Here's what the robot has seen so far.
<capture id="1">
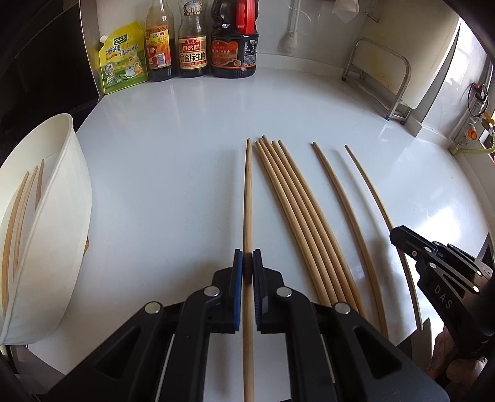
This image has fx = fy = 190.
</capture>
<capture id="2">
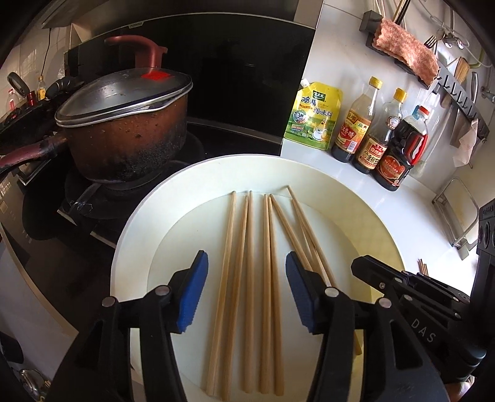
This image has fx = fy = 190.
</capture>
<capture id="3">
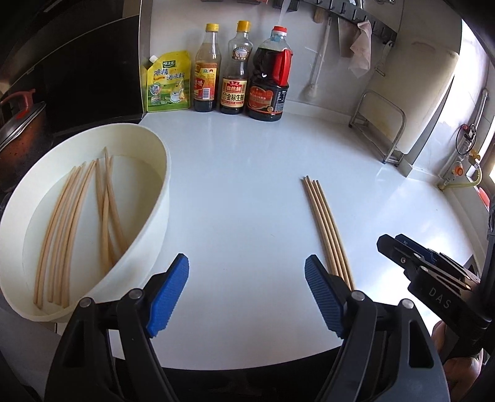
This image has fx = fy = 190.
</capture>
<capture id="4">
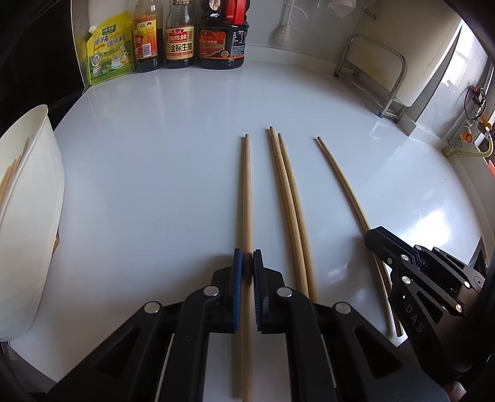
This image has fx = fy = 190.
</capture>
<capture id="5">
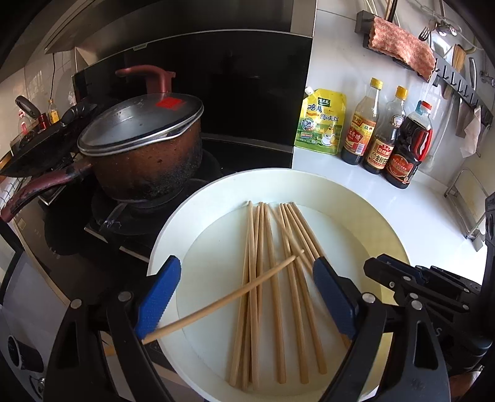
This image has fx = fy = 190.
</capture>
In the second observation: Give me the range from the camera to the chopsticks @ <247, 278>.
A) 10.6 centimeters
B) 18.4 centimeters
B)
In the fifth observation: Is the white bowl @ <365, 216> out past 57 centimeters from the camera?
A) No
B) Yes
A)
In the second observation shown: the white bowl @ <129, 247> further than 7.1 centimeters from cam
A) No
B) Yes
B)
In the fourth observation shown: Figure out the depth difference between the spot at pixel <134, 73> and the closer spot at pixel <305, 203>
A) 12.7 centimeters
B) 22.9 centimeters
A)
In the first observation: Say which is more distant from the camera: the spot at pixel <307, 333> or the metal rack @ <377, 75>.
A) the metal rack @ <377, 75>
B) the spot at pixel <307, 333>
A)
